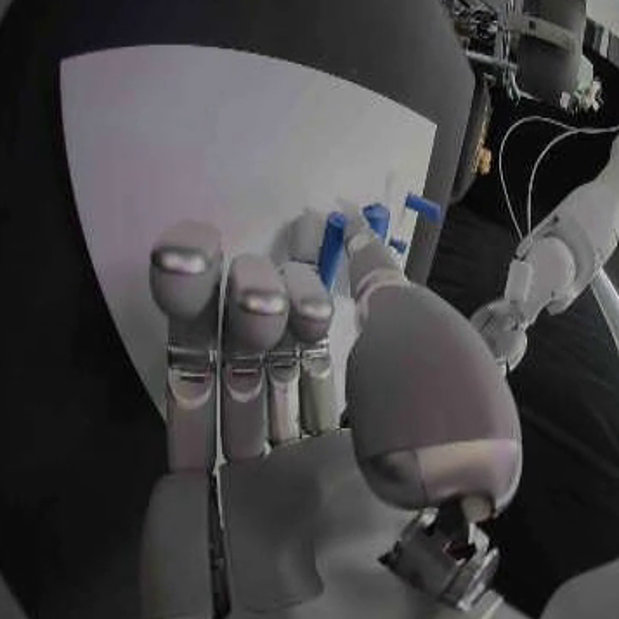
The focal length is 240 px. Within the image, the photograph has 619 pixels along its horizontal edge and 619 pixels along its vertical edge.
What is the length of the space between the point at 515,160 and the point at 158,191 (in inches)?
122.33

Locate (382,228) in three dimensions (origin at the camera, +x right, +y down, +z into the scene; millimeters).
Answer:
(53, -48, 162)

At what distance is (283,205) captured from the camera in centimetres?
12.4

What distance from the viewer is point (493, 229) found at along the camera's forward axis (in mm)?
2001

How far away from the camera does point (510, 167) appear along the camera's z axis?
5.921 feet

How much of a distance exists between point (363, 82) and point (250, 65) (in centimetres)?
9.5

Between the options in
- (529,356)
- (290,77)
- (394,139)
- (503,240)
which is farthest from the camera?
(503,240)

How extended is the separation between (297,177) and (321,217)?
34 mm

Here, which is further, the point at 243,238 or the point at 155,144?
the point at 243,238

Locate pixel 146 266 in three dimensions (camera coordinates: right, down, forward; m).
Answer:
(-0.065, -0.013, 0.080)

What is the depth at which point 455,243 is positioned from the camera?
171.8 cm

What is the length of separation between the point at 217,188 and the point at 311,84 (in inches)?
2.68

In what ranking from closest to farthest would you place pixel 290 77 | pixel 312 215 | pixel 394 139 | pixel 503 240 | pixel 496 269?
pixel 290 77 < pixel 312 215 < pixel 394 139 < pixel 496 269 < pixel 503 240

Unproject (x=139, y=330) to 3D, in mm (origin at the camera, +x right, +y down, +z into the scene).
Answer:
(-75, 8, 88)

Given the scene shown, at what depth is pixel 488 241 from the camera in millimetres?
1807

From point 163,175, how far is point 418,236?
1.424ft

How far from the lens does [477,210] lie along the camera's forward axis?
2277 millimetres

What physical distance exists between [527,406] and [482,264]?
43.41 inches

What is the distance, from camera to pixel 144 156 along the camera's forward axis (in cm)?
6.6

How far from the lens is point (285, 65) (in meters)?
0.088

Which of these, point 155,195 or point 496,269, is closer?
point 155,195

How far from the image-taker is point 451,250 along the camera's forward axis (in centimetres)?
163.2

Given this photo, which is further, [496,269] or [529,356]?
[496,269]
